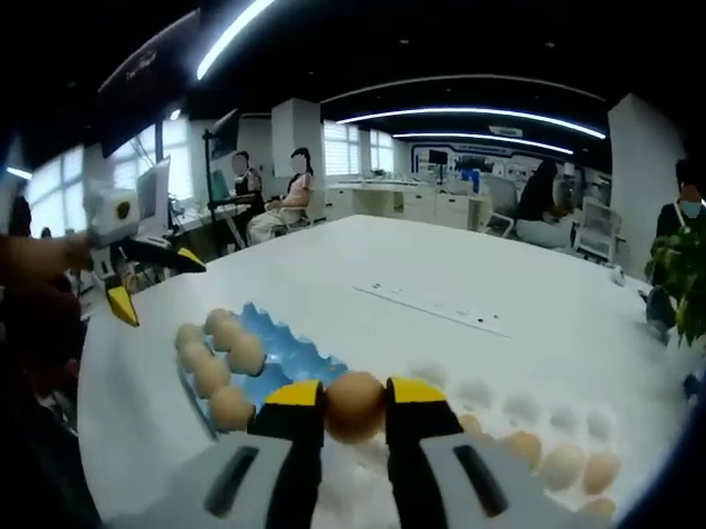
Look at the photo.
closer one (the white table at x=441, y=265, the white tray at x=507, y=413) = the white tray
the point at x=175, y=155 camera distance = 108.4 in
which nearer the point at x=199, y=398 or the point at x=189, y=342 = the point at x=199, y=398
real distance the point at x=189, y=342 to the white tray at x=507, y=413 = 14.0 in
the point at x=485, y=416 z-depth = 5.8 in
